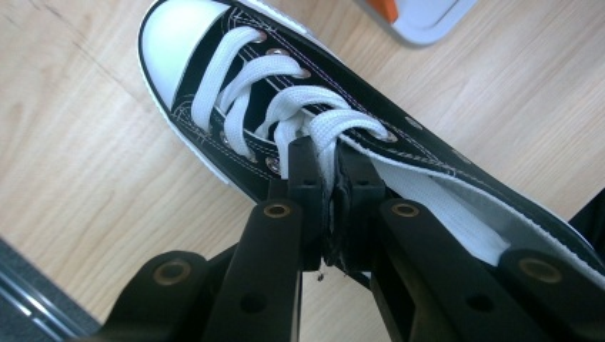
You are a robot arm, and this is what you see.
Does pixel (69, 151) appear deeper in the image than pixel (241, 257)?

Yes

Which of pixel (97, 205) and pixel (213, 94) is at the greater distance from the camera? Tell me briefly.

Ranking pixel (97, 205) and pixel (213, 94) by depth, the farther comes out as pixel (97, 205).

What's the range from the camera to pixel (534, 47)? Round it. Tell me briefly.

Looking through the camera, pixel (534, 47) is about 21 cm away.

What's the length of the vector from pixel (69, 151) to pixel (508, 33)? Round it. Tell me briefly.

As the crow flies, pixel (69, 151) to pixel (508, 33) is 33 cm.

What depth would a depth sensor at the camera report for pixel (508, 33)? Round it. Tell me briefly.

Pixel (508, 33) appears at a camera distance of 21 cm.

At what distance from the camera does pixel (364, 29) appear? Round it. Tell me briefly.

Pixel (364, 29) appears at a camera distance of 22 cm.

